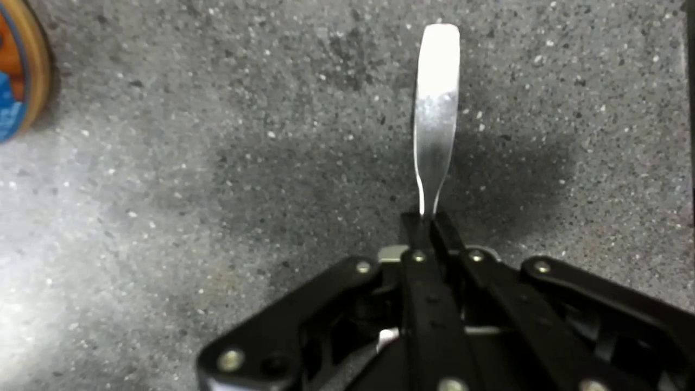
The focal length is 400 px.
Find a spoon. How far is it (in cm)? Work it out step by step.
Position in the image: (436, 108)
Edges: (428, 216), (440, 23)
Size in the image = sqrt((440 - 428)^2 + (216 - 23)^2) = 193 px
Physical size ≈ 7.5 cm
Distance = focal length * physical size / size in the image = 400 * 7.5 / 193 = 15.5 cm
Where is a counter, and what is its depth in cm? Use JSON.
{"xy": [163, 189], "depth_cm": 17.5}
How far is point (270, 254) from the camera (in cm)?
18.5
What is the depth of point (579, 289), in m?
0.109
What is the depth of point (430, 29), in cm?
14.5
